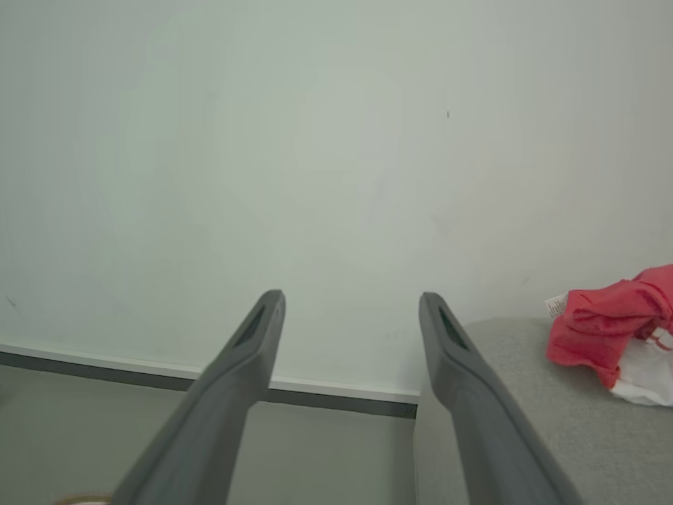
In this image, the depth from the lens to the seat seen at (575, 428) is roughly 267 millimeters.
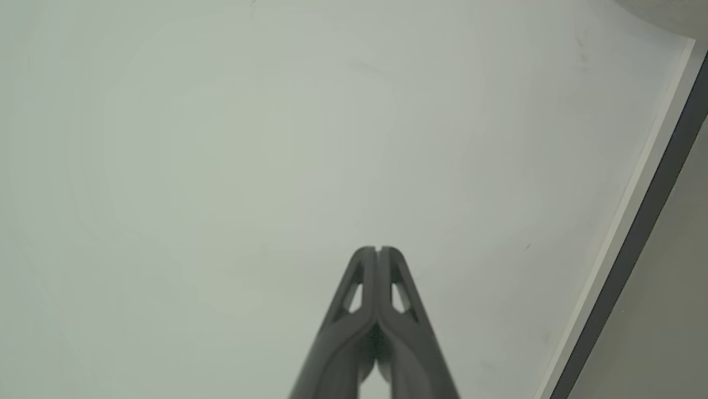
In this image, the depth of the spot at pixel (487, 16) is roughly 489 millimeters.
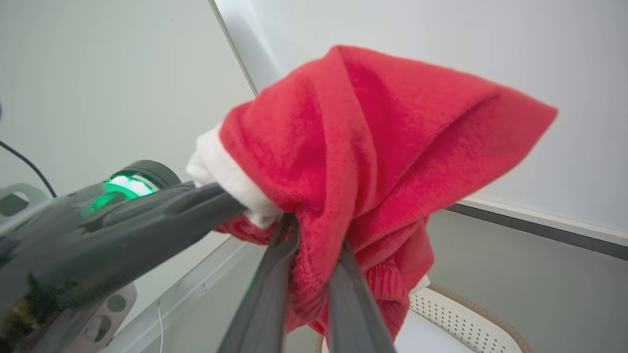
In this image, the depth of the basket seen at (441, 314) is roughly 443 millimeters.
